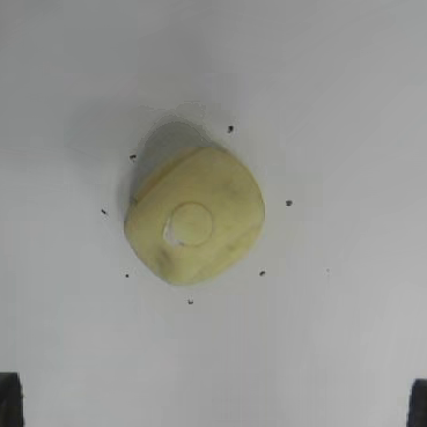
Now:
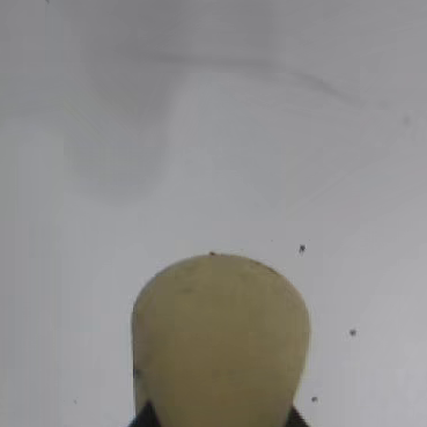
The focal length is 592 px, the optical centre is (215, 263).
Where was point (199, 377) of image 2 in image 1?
moved
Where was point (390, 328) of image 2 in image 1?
[320, 192]
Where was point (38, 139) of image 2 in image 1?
out of view
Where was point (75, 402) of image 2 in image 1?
[35, 303]
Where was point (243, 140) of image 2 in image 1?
[156, 24]
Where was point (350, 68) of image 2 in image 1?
out of view
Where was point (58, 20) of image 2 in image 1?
out of view
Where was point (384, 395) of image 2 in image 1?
[325, 260]
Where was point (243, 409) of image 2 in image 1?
moved
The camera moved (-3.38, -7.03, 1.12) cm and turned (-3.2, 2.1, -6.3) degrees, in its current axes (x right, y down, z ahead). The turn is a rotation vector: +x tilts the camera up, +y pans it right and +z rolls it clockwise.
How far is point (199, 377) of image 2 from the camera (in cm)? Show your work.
Match in image 1: it moved, so can't triangulate
Depth by eye ≈ 9.9 cm
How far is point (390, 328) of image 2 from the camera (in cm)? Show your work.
Match in image 1: (320, 192)
Lens distortion: small
Corrected for the turn = (320, 192) rotated by (3.2, -2.1, 6.3) degrees = (307, 170)
Shift in y = 170 - 328 = -158 px
Pixels from centre = 170 - 263 = -93 px
Depth = (focal length * move down - pixels from centre * move ahead) / shift = (592 * (-7.03) - (-93) * 1.12) / (-158) = (-4161.76 - (-104.16)) / (-158) = -4057.6 / (-158) = 25.7 cm
